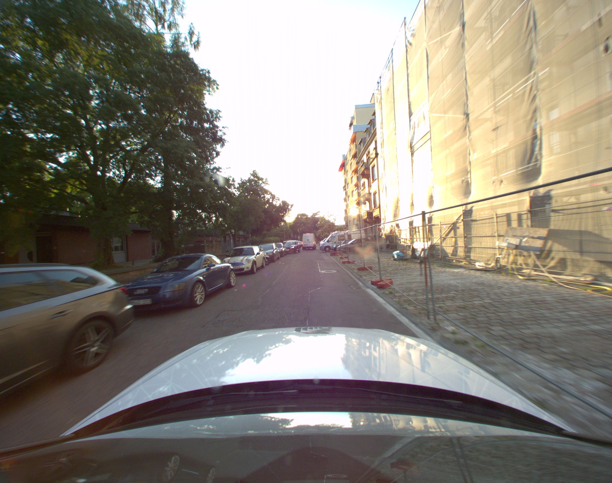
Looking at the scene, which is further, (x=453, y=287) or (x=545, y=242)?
(x=545, y=242)

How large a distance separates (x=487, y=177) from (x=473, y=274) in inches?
234

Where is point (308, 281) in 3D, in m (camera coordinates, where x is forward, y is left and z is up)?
(8.67, 0.08, -1.55)

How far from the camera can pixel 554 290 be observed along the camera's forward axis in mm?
5342

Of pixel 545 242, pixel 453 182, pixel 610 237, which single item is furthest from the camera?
pixel 453 182

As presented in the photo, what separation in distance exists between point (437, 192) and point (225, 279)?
14421mm

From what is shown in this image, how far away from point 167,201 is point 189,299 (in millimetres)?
9993

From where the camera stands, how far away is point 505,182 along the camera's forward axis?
9442mm

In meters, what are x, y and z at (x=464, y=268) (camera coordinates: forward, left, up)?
(9.27, -6.23, -1.12)

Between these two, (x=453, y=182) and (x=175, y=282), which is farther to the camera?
(x=453, y=182)

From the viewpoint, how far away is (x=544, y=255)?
8.76 m

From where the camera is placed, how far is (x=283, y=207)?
37.1 meters

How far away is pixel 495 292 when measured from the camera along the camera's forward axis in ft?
18.5

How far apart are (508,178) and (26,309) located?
13384 mm

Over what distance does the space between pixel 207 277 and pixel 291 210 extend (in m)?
33.1

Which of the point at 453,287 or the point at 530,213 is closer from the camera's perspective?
the point at 453,287

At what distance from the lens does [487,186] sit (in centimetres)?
1103

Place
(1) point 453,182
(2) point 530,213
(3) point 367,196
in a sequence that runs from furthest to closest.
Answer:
(3) point 367,196, (1) point 453,182, (2) point 530,213

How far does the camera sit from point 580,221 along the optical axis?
728cm

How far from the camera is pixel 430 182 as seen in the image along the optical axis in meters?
13.6

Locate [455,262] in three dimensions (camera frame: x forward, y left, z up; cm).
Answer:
(1016, -644, -99)

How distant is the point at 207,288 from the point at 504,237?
9.69m

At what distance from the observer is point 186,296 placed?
5394mm
